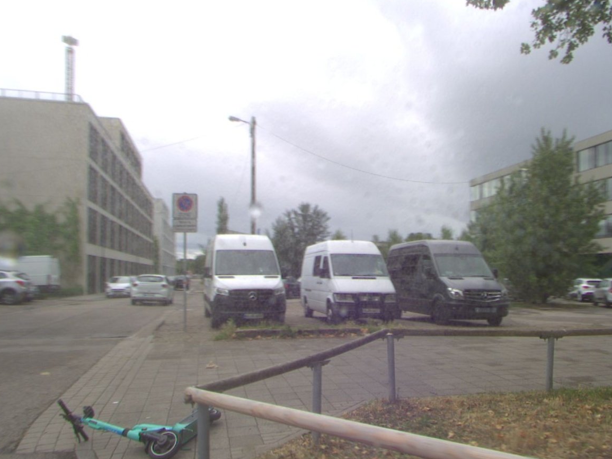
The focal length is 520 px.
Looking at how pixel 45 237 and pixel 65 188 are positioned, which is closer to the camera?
pixel 45 237

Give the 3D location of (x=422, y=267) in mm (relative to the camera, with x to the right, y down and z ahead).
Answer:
(3667, 1172, 16173)

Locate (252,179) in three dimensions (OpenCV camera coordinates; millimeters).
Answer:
(-2457, -2176, 24365)

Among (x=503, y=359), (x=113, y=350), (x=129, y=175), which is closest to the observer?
(x=503, y=359)

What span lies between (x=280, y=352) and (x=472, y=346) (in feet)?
12.5

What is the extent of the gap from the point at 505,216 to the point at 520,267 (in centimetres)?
275

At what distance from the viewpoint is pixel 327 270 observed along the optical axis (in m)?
15.0

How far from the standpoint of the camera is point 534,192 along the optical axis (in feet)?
92.1

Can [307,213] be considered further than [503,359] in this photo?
Yes

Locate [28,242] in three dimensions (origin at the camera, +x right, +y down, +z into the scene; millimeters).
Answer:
(-17895, 872, 34381)

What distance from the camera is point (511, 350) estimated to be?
9.66 m

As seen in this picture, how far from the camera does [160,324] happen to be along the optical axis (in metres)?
14.7

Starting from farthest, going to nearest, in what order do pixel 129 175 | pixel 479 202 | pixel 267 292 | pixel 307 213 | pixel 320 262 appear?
pixel 479 202 → pixel 129 175 → pixel 307 213 → pixel 320 262 → pixel 267 292

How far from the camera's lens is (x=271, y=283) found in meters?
13.6

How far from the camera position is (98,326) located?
14099 mm

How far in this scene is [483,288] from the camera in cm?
1410

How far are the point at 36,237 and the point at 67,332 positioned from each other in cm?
2520

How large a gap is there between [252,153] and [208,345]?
1525 cm

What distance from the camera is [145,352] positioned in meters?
9.51

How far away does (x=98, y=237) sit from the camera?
46006 millimetres

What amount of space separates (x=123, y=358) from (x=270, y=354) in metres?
2.55

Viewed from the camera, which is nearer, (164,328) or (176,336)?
(176,336)

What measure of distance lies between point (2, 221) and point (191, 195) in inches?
1321
